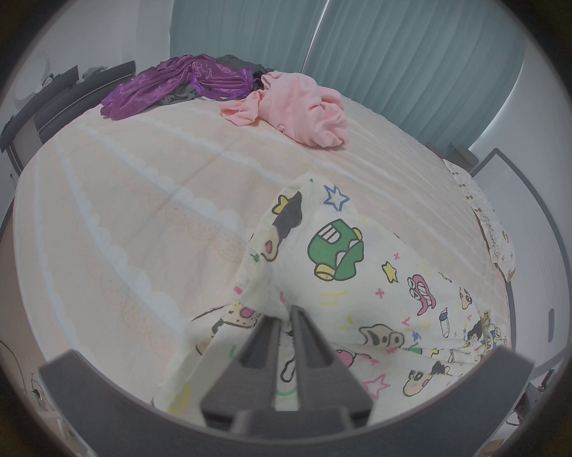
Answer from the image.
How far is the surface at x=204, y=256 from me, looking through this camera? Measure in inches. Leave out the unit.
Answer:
4
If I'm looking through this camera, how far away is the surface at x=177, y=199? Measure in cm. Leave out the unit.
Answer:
12
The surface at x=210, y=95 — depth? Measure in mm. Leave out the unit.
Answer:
256
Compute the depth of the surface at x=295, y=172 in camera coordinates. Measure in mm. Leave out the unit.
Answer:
180
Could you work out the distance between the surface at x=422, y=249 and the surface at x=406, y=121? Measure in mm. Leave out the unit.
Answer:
1519
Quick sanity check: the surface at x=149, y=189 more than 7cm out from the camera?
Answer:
yep
